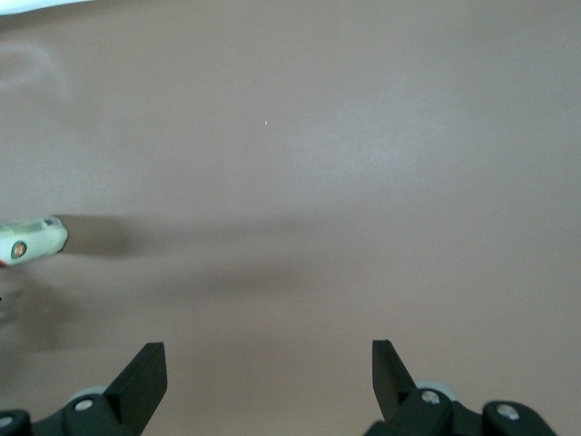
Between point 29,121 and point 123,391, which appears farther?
point 29,121

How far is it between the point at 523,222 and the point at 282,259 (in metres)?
0.424

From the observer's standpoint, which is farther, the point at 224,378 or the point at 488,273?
the point at 224,378

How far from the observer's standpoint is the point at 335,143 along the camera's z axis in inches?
23.88

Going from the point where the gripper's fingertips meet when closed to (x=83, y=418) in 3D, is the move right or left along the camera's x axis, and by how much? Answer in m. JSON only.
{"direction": "left", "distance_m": 0.048}

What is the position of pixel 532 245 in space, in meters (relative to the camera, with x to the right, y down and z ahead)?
(0.418, 0.046, 0.607)

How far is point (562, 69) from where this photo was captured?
1.876 feet

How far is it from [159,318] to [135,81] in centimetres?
43.2

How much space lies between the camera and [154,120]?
2.028 ft

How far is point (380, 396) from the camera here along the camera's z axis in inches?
5.40

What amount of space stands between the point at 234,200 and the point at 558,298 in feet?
1.965

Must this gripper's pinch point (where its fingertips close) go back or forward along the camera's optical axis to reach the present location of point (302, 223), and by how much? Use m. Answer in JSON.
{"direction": "forward", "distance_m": 0.461}

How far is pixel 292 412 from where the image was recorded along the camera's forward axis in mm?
665

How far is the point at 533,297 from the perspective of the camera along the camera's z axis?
0.617 meters

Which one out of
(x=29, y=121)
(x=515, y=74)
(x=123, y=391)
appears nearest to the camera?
(x=123, y=391)

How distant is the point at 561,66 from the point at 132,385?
73.8 cm

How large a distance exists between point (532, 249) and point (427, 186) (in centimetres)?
21.6

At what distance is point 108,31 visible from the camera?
23.85 inches

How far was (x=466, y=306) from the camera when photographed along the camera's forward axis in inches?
24.63

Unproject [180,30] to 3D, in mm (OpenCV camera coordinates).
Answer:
(-193, -325, 600)

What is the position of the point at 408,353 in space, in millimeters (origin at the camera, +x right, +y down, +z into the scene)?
(212, 246, 641)

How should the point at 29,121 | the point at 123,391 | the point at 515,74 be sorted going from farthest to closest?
1. the point at 29,121
2. the point at 515,74
3. the point at 123,391

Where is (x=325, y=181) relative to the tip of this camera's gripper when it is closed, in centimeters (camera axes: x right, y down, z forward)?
(6.8, -12.6, 45.0)

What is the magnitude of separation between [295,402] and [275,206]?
37.4cm

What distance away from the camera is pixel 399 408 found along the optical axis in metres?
0.109

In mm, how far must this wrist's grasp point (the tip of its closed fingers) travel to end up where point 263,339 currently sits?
516
